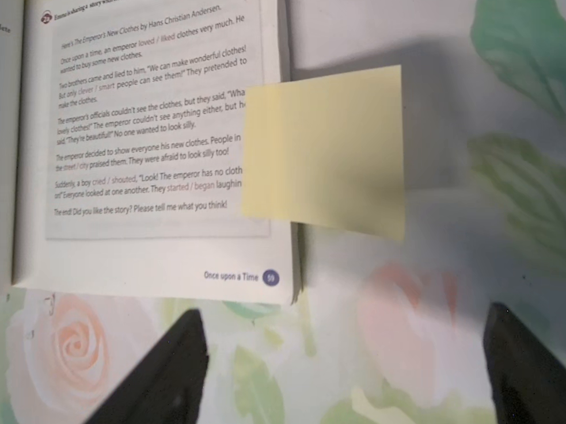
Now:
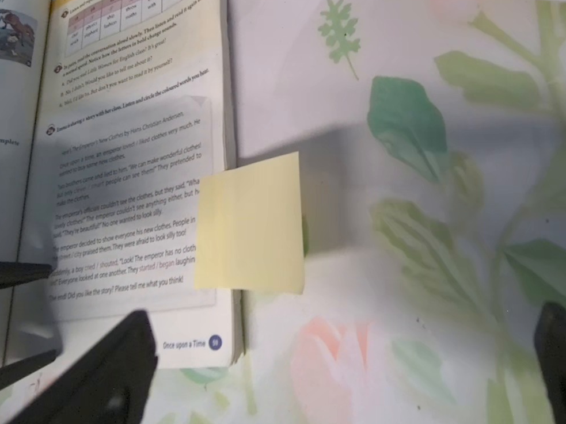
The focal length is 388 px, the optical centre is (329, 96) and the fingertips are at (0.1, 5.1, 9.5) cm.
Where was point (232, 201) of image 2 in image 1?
[290, 120]
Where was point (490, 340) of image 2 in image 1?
out of view
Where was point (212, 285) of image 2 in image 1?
[265, 215]
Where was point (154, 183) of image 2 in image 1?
[182, 90]
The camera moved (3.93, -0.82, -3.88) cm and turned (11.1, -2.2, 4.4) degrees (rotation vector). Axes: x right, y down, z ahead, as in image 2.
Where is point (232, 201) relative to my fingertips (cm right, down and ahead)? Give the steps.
In image 1: (290, 120)
Lens distortion: small
With the camera's turn undone = (290, 120) rotated by (-11.1, 2.2, -4.4) degrees = (309, 200)
Disparity in x = 309 - 232 = 77 px
Pixels from centre = 309 - 329 = -20 px
Depth = (focal length × move right - pixels from centre × move ahead) / disparity = (388 × 3.93 - (-20) × (-3.88)) / 77 = (1524.84 - 77.6) / 77 = 1447.24 / 77 = 18.8 cm
Right of the camera ≈ -4.7 cm
Down from the camera ≈ 4.7 cm
From the fingertips = (right, down, depth) - fingertips = (-4.7, 4.7, 18.8) - (0.1, 5.1, 9.5) = (-4.8, -0.4, 9.3) cm
Would the fingertips close on that exact spot? no
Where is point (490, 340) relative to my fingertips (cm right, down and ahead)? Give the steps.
In image 1: out of view, so can't triangulate
Depth ≈ 14.1 cm
Right of the camera ≈ 5.8 cm
Down from the camera ≈ 8.3 cm
From the fingertips = (right, down, depth) - fingertips = (5.8, 8.3, 14.1) - (0.1, 5.1, 9.5) = (5.7, 3.2, 4.6) cm
Would the fingertips close on that exact spot? no
